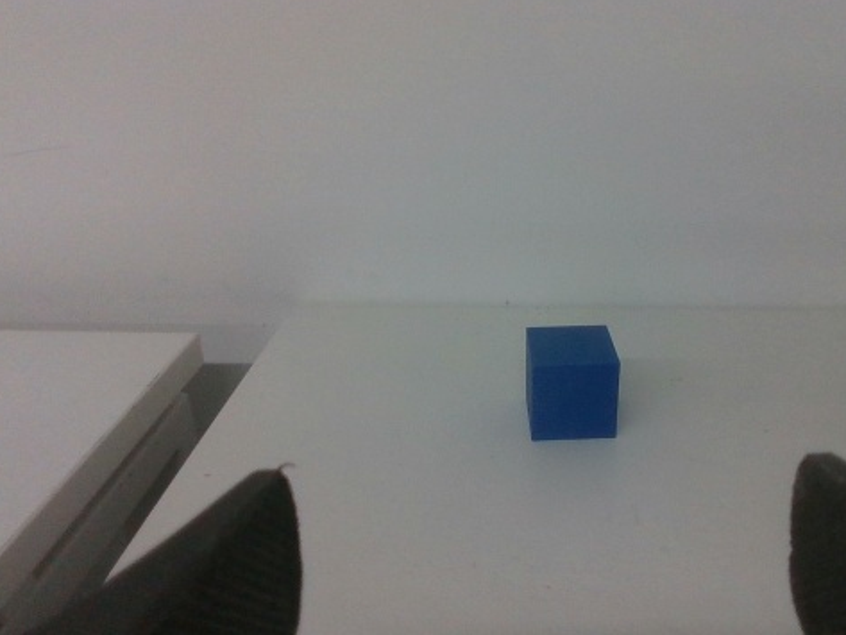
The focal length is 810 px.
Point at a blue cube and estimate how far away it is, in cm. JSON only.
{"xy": [571, 380], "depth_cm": 44.3}
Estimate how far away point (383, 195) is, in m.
0.602
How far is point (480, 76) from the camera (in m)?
0.563
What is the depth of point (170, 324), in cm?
65.3
